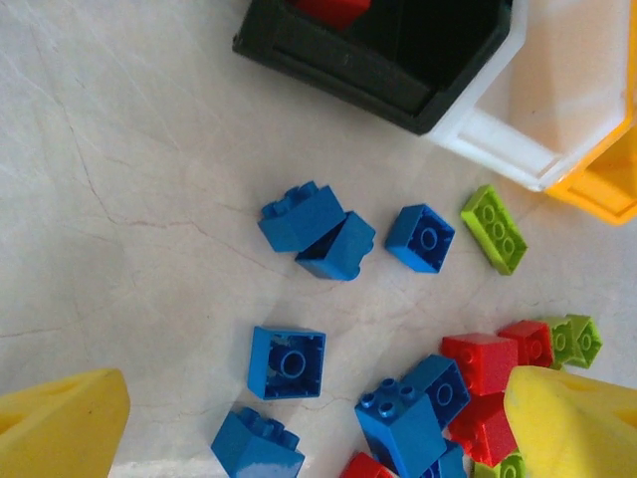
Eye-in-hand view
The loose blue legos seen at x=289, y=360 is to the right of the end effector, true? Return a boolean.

false

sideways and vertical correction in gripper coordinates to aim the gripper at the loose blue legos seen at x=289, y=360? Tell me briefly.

Shift 0.5 inches to the left and 2.7 inches down.

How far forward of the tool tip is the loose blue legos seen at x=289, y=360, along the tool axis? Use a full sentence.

Along the gripper's pointing direction, the loose blue legos seen at x=289, y=360 lies ahead of the fingertips by 3.2 inches.

